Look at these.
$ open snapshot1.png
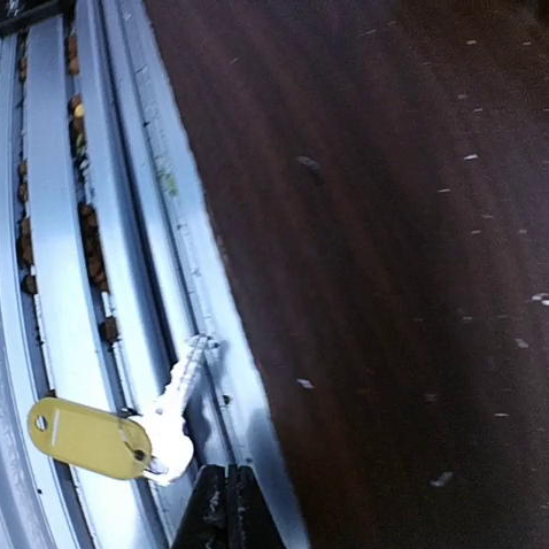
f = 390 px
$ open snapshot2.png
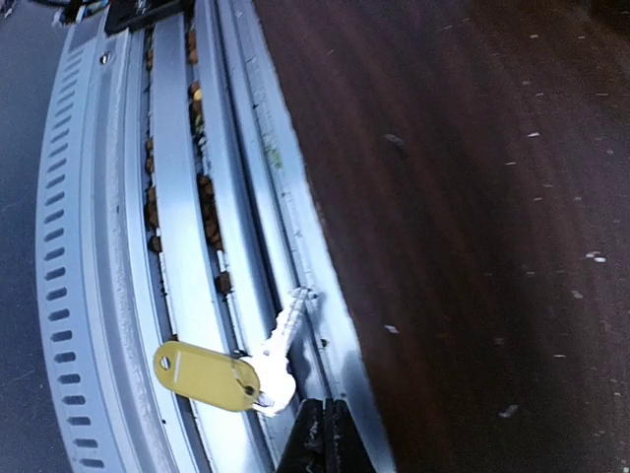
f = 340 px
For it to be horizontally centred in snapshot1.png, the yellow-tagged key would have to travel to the right.
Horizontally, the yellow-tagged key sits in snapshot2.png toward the left.
